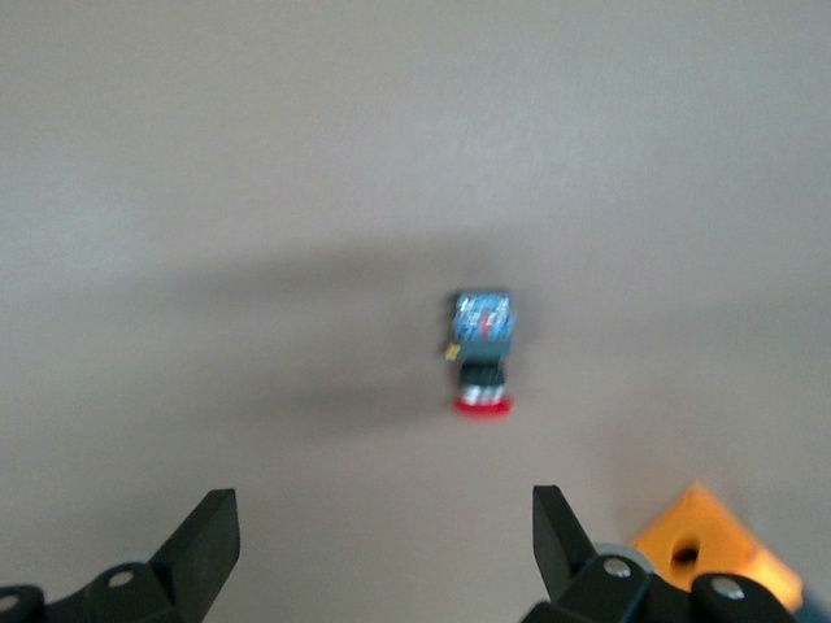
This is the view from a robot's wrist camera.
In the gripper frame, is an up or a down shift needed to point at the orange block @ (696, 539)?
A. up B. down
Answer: B.
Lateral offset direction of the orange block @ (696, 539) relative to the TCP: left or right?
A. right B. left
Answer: A.
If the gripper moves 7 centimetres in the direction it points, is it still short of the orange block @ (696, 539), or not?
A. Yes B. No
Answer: A.
